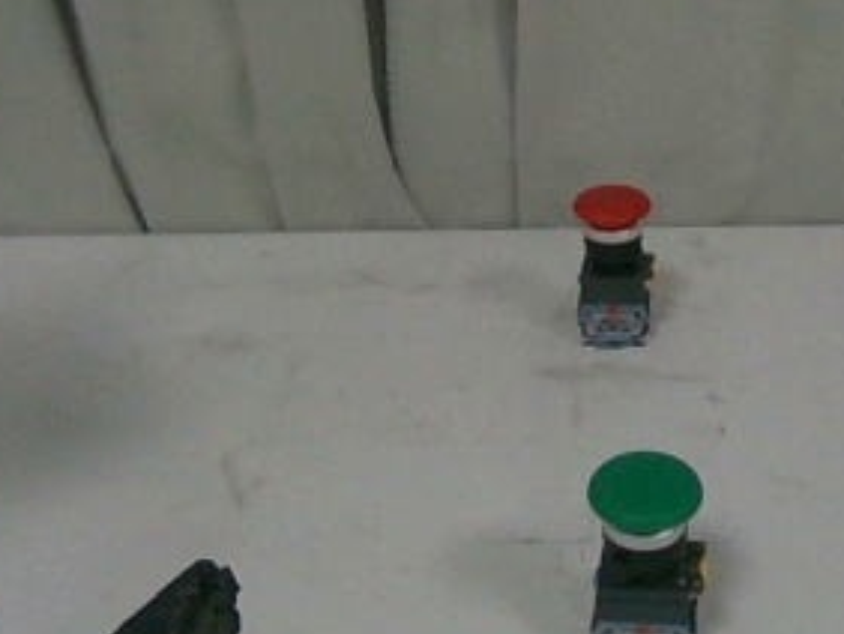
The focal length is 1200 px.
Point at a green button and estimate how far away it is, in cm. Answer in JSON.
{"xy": [641, 494], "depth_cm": 39.1}
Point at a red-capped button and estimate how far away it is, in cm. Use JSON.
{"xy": [609, 207], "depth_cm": 57.9}
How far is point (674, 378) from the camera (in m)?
0.580
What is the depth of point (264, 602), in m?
0.462
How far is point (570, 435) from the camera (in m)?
0.546
